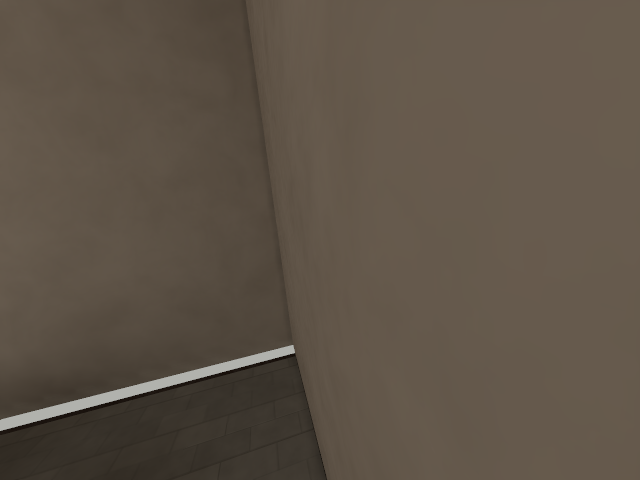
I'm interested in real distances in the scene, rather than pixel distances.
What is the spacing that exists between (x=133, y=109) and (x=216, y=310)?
1.266m

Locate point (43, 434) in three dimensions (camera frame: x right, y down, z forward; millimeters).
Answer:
(-1365, 960, 1109)

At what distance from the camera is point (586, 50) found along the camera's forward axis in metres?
0.063

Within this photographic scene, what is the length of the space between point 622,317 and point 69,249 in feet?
6.211

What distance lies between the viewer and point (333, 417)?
0.513 meters

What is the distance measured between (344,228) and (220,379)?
59.64 inches

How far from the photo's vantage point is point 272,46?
1.978ft

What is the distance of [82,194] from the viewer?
4.057ft

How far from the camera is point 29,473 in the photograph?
930mm

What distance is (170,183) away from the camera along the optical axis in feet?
4.387

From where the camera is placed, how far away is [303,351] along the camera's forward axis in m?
0.969

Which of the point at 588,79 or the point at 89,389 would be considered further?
the point at 89,389

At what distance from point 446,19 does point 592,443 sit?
0.570 feet

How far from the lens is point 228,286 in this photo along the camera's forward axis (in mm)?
1483

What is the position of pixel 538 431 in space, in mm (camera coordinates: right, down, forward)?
(87, 77, 90)

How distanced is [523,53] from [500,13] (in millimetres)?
20

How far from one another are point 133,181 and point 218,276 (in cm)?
72.6

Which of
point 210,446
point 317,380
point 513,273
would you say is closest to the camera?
point 513,273

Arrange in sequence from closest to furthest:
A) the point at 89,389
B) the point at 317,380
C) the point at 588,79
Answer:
the point at 588,79
the point at 317,380
the point at 89,389

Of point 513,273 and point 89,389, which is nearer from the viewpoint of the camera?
point 513,273

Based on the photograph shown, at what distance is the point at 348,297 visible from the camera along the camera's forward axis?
0.292m

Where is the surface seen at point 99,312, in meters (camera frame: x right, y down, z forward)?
(-1.291, 0.424, 1.315)

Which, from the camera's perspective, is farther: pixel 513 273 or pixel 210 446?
pixel 210 446
